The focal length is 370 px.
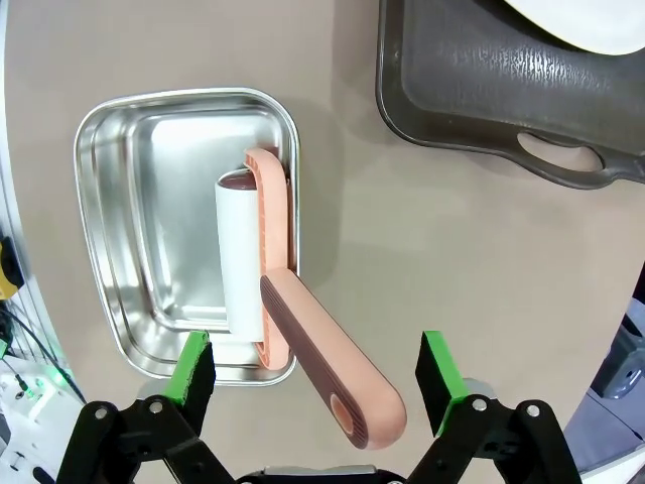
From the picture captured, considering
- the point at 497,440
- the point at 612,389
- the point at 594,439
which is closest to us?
the point at 497,440

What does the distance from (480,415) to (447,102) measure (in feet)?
0.63

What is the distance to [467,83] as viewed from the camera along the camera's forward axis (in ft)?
0.69

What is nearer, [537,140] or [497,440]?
[497,440]

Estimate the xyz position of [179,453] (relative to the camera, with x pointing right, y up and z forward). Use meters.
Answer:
(-0.035, -0.050, 0.075)

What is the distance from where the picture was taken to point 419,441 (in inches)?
13.71

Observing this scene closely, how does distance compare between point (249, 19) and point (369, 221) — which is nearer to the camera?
point (249, 19)

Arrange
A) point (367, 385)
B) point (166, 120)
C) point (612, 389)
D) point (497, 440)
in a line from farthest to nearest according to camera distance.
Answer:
point (612, 389)
point (166, 120)
point (367, 385)
point (497, 440)

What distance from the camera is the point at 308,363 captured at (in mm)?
142

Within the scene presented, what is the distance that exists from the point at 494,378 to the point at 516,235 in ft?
0.49

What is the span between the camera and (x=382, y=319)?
0.28 metres

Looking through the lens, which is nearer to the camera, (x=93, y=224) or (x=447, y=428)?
(x=447, y=428)

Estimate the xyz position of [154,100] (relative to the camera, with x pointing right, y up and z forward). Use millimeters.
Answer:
(-84, 74, 159)

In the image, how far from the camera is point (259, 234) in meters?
0.19

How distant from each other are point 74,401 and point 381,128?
639 millimetres

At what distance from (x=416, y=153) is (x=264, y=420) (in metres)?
0.28

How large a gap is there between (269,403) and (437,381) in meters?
0.24

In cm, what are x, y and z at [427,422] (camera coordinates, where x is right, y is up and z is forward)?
(10.7, -17.9, 33.7)

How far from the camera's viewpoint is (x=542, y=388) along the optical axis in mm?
329

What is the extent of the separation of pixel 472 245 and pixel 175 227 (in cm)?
21.5

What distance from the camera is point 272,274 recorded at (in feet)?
0.61

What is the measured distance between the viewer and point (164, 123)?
21.3 centimetres

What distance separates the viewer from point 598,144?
0.22 metres
